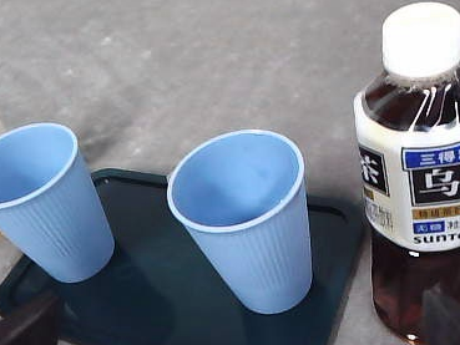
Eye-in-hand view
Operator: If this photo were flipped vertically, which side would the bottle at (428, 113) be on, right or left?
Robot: Right
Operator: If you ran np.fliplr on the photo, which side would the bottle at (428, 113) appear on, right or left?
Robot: Left
